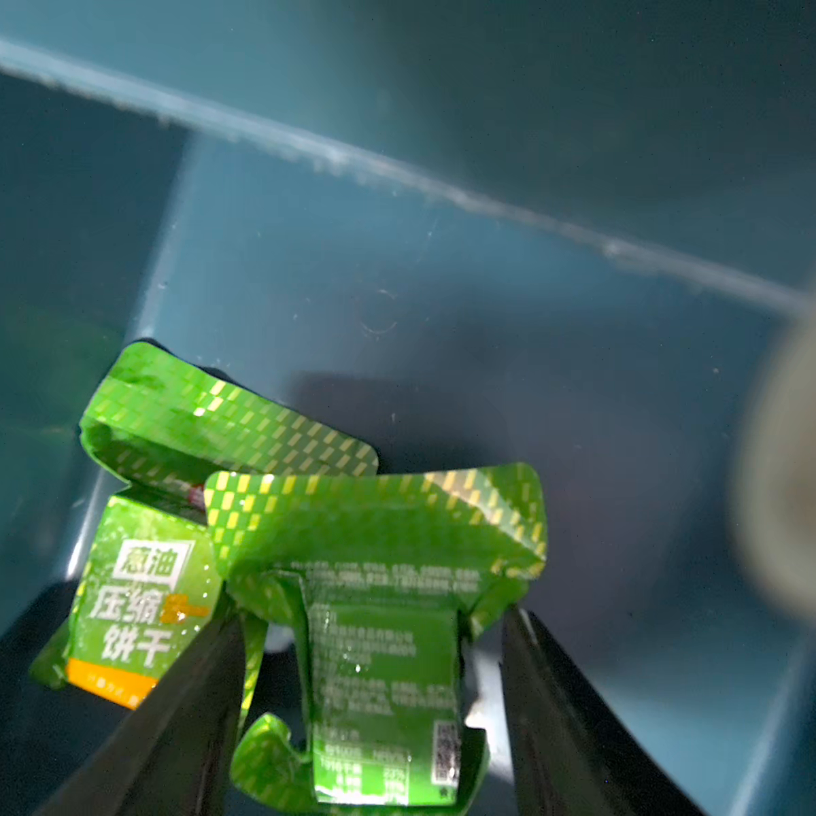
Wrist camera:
How much should the hand move in the plane normal to the approach direction to point right at the green cookie packet seen at (168, 423)? Roughly is fine.
2 in to the left; 1 in up.

From where this photo was taken, how far away is the green cookie packet seen at (168, 423)? Roughly is fine.
4 in.

